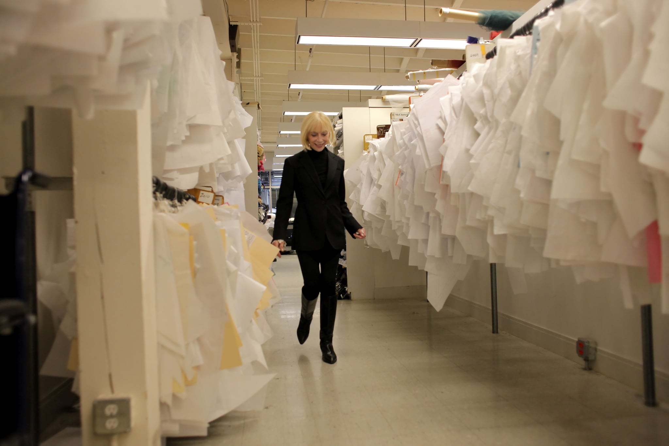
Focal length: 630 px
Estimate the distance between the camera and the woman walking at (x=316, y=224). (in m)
4.16
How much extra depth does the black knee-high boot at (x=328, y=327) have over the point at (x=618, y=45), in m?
1.99
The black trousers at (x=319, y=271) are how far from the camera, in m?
4.28
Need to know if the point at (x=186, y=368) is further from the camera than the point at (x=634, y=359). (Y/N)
N
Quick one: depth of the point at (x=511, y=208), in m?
2.72
